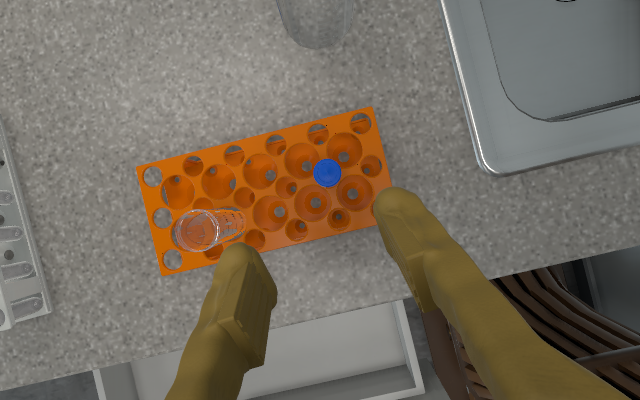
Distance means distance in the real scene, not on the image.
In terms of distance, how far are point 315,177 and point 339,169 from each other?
0.058 ft

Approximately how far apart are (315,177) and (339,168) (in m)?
0.018

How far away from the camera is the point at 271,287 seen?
13.3 cm

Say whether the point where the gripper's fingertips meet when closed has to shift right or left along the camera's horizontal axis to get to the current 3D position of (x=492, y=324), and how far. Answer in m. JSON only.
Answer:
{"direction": "right", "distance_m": 0.033}

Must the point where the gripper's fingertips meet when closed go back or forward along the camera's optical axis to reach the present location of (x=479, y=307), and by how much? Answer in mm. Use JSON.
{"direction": "back", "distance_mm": 62}

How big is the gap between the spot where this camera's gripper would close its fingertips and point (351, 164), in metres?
0.198

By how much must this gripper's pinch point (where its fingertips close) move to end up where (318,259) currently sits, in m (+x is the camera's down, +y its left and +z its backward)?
(0.038, 0.003, -0.194)

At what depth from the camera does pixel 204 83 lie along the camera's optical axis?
33.4 centimetres

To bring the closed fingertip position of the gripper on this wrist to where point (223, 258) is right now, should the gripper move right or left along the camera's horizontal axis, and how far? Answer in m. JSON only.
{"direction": "left", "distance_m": 0.036}

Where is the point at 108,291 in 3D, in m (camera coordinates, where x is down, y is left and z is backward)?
(0.091, 0.209, -0.339)

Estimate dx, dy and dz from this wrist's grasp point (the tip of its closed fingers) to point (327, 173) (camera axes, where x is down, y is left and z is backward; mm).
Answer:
(-38, -4, -105)

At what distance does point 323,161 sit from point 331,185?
18 mm

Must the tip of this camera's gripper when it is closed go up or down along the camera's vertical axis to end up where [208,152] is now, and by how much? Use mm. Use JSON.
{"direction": "up", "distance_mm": 59}

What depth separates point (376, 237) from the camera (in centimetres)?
32.6

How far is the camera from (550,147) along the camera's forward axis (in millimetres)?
316

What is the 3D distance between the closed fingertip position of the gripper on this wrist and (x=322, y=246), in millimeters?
196

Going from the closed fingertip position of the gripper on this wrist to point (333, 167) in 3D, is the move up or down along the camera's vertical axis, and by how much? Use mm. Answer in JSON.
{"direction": "up", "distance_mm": 42}

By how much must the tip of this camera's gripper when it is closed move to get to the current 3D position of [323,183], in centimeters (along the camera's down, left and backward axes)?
(-3.1, -0.1, -10.6)

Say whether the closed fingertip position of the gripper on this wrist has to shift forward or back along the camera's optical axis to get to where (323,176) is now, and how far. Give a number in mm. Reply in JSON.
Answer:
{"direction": "forward", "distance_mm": 106}

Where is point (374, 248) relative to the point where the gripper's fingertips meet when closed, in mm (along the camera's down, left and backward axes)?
(27, -51, -192)
